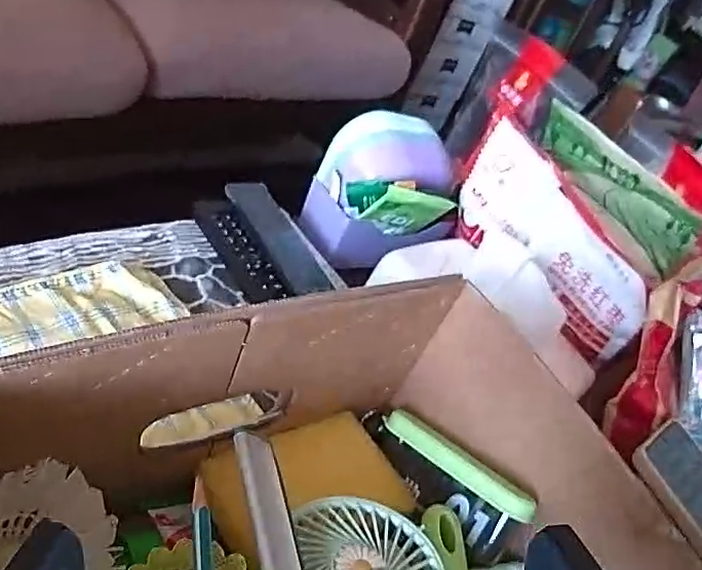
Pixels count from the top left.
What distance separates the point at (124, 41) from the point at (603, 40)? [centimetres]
~257.9 centimetres
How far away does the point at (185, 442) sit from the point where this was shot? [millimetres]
~298 millimetres
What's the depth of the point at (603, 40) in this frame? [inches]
~108.9 inches
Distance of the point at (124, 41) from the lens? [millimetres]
~899 millimetres
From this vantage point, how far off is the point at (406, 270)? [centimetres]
~46.0 centimetres
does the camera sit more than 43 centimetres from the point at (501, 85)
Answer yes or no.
yes
